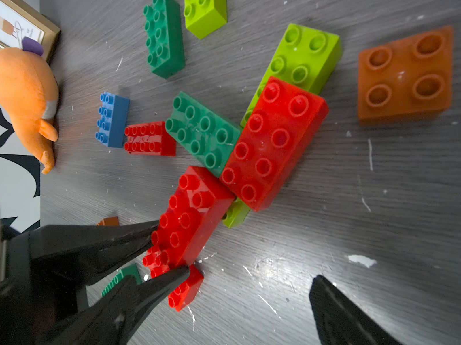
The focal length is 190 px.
Relative to my fingertips, how far to the side is the blue brick @ (113,111)? Measure in cm. Count right as positive. Answer: -15.0
Say how far the tool tip is from the orange square brick @ (405,70). Measure in cm. Answer: 12.4
Is the blue brick @ (113,111) still farther away than 30 centimetres along the line the tool tip is pointing? Answer: No
Camera frame question: should the TCP go up or down to point at the blue brick @ (113,111)? Answer: up
